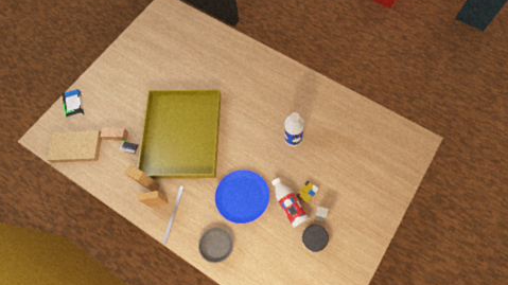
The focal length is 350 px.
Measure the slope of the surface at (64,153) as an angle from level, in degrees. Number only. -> 0
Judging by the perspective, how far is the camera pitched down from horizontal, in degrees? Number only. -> 67
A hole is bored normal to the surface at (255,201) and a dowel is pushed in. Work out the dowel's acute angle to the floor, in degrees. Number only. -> 90
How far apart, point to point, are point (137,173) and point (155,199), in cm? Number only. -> 10.7
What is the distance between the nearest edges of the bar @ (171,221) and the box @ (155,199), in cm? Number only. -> 2.4
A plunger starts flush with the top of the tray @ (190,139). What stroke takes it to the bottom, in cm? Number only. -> 3.3
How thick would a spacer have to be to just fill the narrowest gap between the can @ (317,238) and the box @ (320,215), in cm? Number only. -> 1.8
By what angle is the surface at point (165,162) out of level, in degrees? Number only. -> 0
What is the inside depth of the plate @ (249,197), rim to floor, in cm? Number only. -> 1.2
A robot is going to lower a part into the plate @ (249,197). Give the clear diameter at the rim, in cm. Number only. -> 18.2
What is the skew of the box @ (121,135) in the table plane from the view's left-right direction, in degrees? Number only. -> 3
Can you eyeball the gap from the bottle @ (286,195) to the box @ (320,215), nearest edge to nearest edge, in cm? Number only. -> 1.8
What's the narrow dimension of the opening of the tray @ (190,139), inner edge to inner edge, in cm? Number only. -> 25.7
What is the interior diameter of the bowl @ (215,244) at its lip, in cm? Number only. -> 10.5
